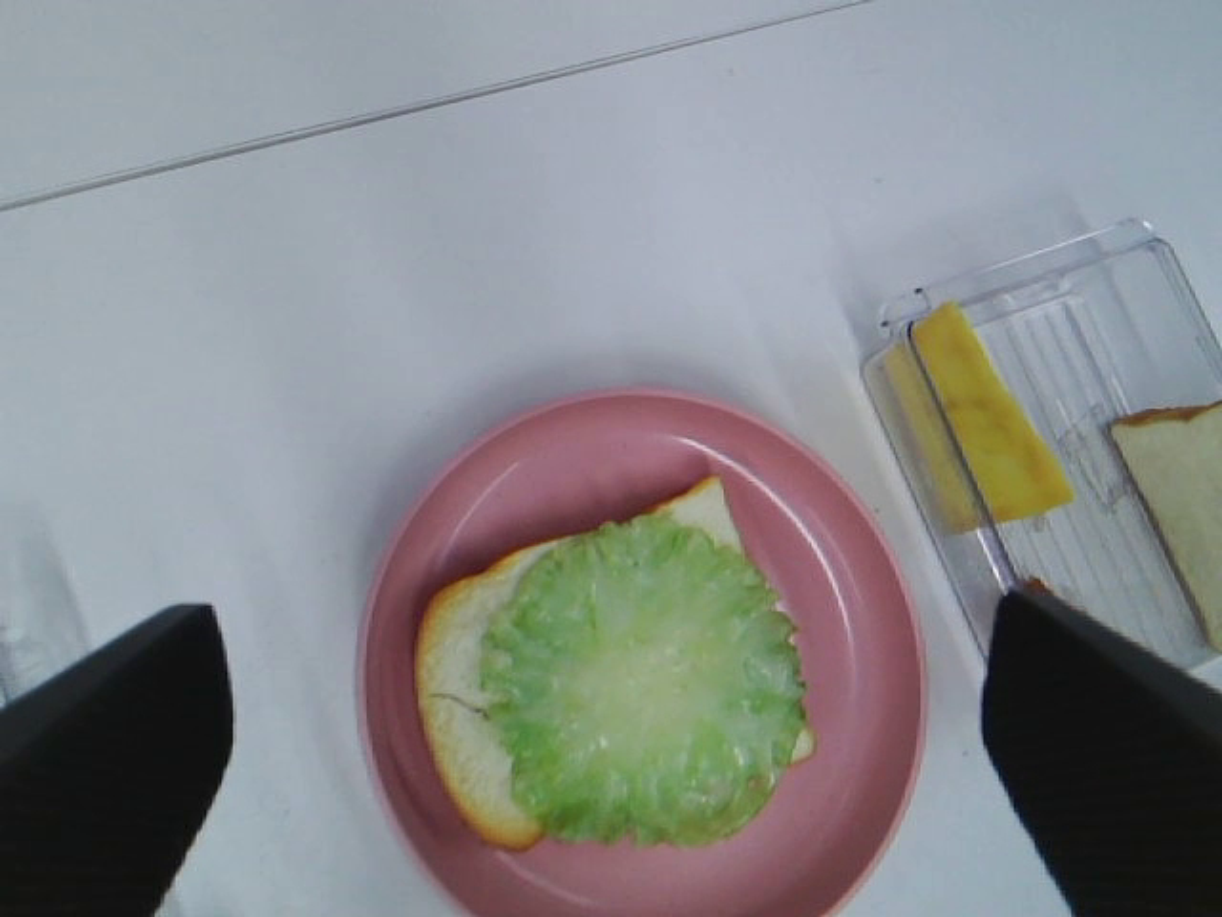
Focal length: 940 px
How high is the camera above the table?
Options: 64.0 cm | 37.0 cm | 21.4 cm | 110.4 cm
37.0 cm
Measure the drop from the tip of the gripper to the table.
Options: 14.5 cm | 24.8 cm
24.8 cm
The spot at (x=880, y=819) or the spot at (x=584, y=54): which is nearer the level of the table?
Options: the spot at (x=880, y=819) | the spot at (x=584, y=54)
the spot at (x=584, y=54)
